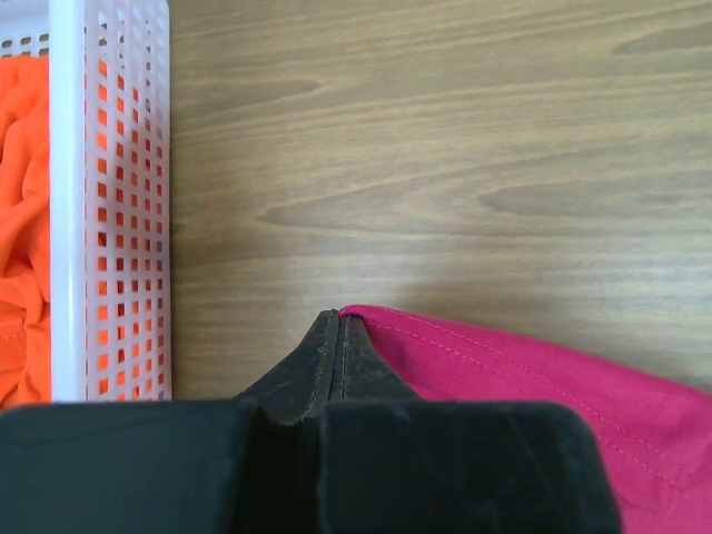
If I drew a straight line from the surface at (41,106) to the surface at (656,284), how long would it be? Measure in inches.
12.6
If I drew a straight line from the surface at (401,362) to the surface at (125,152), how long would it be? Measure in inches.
6.3
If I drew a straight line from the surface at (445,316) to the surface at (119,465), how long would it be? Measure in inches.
8.0
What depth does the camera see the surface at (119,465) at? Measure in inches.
1.2
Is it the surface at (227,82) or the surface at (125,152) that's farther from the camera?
surface at (227,82)
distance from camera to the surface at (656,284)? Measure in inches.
7.9
